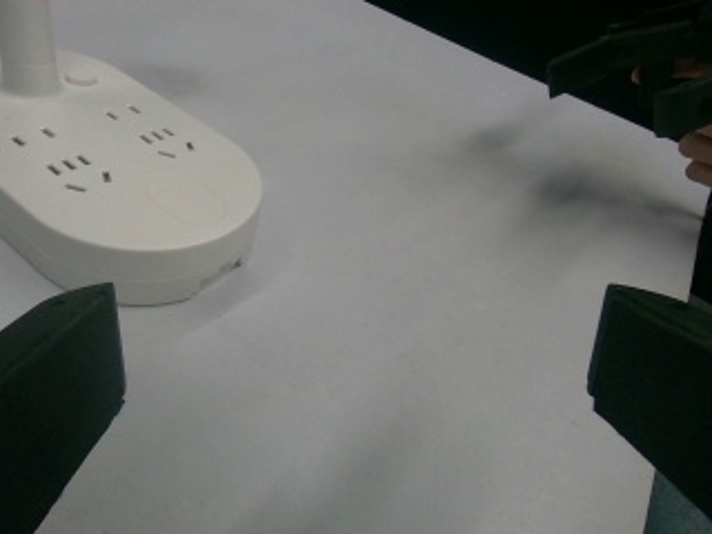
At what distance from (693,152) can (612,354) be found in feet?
1.00

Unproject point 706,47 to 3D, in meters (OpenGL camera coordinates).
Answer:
(0.200, 0.126, -0.296)

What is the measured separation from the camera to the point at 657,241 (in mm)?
351

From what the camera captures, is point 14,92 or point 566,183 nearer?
point 14,92

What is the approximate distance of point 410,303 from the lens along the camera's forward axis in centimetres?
23.0

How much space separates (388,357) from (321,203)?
0.335ft

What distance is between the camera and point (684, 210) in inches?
15.87

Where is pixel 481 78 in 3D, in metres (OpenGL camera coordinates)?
(0.125, 0.189, -0.497)

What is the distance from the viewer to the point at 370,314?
0.710 feet

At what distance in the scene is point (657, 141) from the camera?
50.7 cm

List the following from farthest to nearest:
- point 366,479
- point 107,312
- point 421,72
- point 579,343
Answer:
1. point 421,72
2. point 579,343
3. point 366,479
4. point 107,312

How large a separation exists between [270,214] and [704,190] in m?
0.40

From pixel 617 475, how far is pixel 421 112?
293 millimetres

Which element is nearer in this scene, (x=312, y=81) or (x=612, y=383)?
(x=612, y=383)

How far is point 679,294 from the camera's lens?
0.31 m

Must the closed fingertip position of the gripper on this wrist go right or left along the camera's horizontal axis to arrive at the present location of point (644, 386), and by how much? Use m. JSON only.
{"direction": "right", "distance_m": 0.046}

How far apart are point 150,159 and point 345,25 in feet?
1.22

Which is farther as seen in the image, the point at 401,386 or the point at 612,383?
the point at 401,386

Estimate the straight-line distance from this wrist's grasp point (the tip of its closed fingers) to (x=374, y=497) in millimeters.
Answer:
80

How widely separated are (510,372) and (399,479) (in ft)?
0.26

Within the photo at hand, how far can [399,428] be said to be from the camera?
17.8 centimetres

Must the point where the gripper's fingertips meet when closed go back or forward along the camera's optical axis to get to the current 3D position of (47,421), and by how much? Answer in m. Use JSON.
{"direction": "back", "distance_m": 0.051}

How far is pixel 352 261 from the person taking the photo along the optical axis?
23.9 cm

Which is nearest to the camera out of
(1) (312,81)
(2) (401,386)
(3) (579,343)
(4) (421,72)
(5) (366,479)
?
(5) (366,479)

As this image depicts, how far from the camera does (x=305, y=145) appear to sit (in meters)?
0.31

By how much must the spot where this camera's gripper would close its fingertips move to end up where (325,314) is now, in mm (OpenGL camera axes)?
(-12, -13, -94)

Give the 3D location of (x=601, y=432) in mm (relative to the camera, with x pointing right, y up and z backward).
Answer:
(100, -68, -206)
